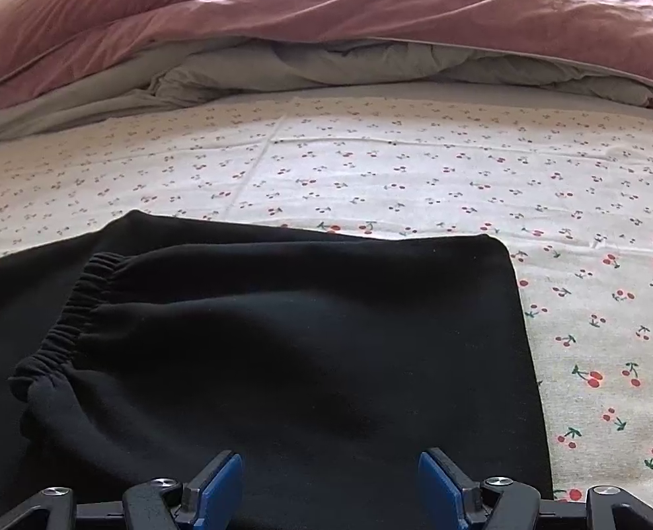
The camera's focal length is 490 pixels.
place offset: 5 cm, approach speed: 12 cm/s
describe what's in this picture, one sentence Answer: A black garment with a gathered elastic edge lies folded on a white sheet with a cherry print, with pink and grey bedding behind it and two blue-tipped gripper fingers at the bottom.
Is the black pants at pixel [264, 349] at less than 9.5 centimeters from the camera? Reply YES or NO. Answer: NO.
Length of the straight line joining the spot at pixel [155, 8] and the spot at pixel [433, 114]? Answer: I get 51.0 centimeters.
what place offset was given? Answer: The place offset is 5 cm.
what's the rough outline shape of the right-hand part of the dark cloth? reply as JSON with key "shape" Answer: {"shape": "rectangular"}
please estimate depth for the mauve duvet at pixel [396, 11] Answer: Approximately 68.1 centimeters.
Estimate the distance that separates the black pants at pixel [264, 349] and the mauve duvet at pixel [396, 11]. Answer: 63.3 centimeters or so.
